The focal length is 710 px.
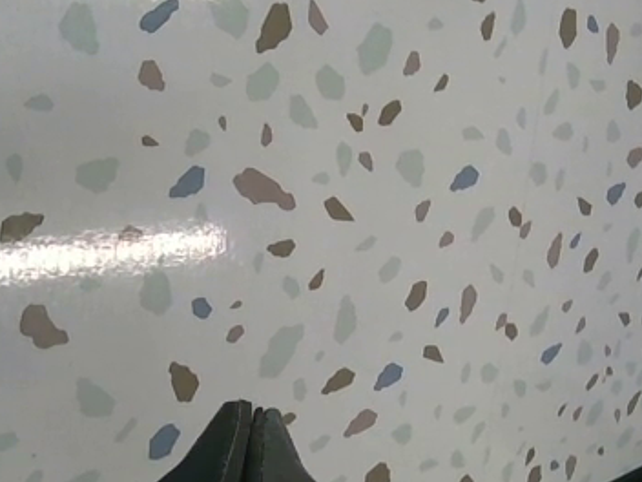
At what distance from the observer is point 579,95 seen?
0.388 meters

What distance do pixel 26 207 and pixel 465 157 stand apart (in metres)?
0.205

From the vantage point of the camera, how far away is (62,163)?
23.0cm

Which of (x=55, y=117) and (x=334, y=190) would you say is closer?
(x=55, y=117)

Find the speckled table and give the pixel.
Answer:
[462,110]

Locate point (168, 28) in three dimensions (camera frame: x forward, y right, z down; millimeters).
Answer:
(242, -51, -71)

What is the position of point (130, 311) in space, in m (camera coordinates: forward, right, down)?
(0.256, -0.070, 0.026)

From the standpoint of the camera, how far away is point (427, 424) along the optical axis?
14.79 inches

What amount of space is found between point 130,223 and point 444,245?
163 millimetres

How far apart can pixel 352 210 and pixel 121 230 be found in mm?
105

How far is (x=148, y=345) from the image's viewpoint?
10.37 inches

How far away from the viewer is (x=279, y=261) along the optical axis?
0.292 m

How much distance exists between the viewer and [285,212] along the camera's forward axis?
0.289m

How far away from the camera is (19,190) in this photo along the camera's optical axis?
0.733ft

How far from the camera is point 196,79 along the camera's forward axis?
0.252 meters

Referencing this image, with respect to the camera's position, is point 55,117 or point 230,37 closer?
point 55,117

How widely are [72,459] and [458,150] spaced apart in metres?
0.218
